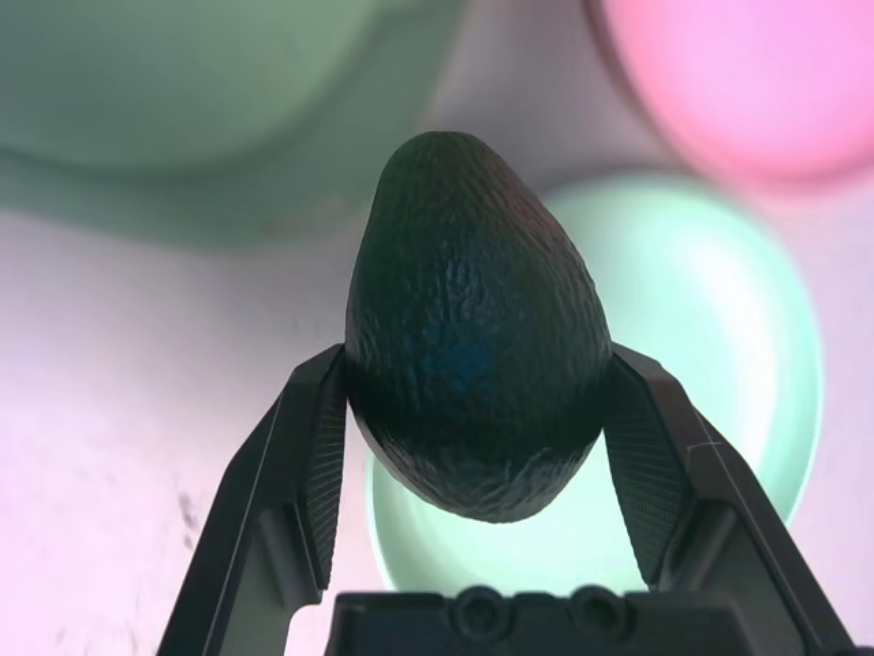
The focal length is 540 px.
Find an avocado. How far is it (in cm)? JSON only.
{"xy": [478, 338], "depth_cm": 9.5}
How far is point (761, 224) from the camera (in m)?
0.20
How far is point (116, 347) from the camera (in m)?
0.16
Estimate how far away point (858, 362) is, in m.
0.24
